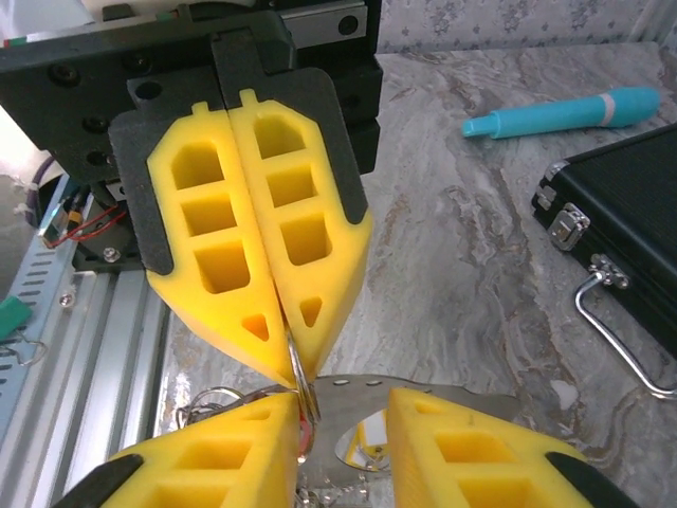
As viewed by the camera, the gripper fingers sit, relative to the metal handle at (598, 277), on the left.
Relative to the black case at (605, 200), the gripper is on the left.
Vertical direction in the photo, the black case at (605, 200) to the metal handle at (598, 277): down.
